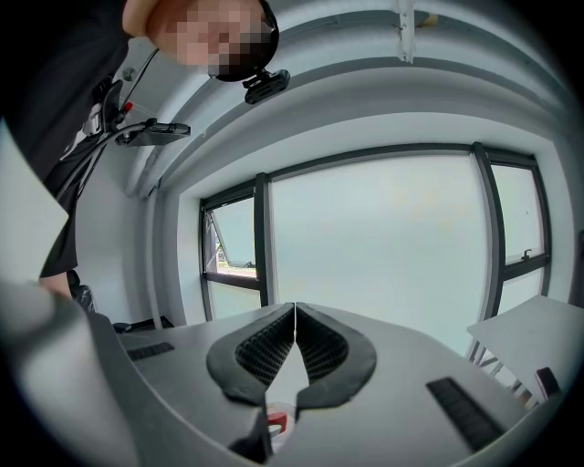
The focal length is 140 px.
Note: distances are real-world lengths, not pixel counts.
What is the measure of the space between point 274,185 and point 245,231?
20.73 inches

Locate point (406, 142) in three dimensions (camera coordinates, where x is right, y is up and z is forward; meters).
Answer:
(0.672, 0.548, 0.604)

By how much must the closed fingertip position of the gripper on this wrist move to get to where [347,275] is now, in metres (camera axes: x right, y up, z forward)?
(0.339, -0.207, 0.717)

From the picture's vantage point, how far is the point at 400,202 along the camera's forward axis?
27.72 inches

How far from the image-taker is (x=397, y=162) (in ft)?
2.31

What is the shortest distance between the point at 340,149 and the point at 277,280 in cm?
100.5

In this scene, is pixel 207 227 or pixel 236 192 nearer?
pixel 236 192

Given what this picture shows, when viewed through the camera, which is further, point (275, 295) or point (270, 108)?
point (275, 295)

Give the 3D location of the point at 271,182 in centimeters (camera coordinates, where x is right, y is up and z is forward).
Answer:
(-18.5, 40.8, 105.8)

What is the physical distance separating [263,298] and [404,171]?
4.280 feet

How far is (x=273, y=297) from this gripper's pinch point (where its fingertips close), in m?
0.98

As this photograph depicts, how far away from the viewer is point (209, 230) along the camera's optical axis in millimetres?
1430

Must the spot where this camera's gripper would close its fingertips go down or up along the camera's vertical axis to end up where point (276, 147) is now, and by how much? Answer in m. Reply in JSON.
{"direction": "up", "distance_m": 0.550}

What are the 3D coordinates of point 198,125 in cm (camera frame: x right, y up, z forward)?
(-58.9, 66.6, 61.4)

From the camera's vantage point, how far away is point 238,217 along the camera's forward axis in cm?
129.2

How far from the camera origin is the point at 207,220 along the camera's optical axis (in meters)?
1.41

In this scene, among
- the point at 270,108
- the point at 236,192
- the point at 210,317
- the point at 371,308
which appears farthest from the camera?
the point at 210,317

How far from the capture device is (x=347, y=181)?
83.7cm

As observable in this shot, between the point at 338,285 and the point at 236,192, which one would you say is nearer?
the point at 338,285

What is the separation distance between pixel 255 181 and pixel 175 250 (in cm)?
107.3

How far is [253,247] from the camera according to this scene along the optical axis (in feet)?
4.12

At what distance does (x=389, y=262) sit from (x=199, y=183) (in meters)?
1.54

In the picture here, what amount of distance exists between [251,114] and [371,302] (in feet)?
4.57

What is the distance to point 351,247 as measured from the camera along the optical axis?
0.82 metres

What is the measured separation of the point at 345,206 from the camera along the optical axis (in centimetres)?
84.0

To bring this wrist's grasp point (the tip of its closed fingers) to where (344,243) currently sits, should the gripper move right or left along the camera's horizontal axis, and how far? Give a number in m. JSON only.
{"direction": "right", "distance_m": 0.320}

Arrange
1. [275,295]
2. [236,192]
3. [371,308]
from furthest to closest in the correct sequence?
1. [236,192]
2. [275,295]
3. [371,308]
